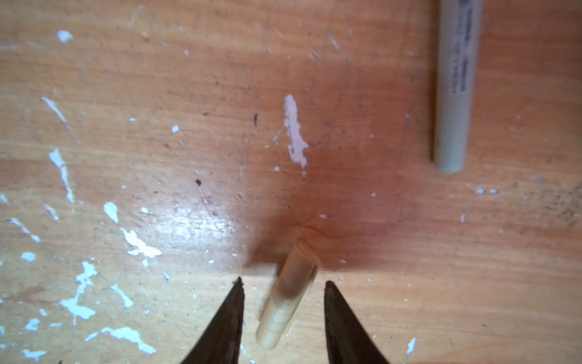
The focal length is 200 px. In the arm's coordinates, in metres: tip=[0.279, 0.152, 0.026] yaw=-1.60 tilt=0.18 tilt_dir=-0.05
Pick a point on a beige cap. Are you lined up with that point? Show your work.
Beige cap: at (288, 293)
Going straight down, the gripper lands at: (282, 292)
Error right in the picture ≈ 0.003 m
Error up in the picture ≈ 0.000 m
Picture right, in the arm's axes = (cos(yaw), sin(yaw)) = (cos(-1.60), sin(-1.60)) = (-0.029, -1.000)
Picture up, in the arm's axes = (-sin(yaw), cos(yaw)) = (1.000, -0.029)
Move = error right · picture right + error up · picture up = 0.003 · (-0.029, -1.000) + 0.000 · (1.000, -0.029) = (0.000, -0.003) m
New position = tip + move = (0.279, 0.152) + (0.000, -0.003) = (0.279, 0.149) m
Distance to move = √(0.000² + (-0.003)²) = 0.003 m
Lined up (within 0.02 m)? 0.003 < 0.02, so yes
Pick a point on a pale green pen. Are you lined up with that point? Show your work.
Pale green pen: at (453, 85)
Going straight down, the gripper lands at: (282, 292)
Error right in the picture ≈ 0.063 m
Error up in the picture ≈ 0.084 m
Picture right, in the arm's axes = (cos(yaw), sin(yaw)) = (cos(-1.60), sin(-1.60)) = (-0.029, -1.000)
Picture up, in the arm's axes = (-sin(yaw), cos(yaw)) = (1.000, -0.029)
Move = error right · picture right + error up · picture up = 0.063 · (-0.029, -1.000) + 0.084 · (1.000, -0.029) = (0.082, -0.065) m
New position = tip + move = (0.279, 0.152) + (0.082, -0.065) = (0.361, 0.087) m
Distance to move = √(0.082² + (-0.065)²) = 0.105 m
Lined up (within 0.02 m)? 0.105 ≥ 0.02, so no
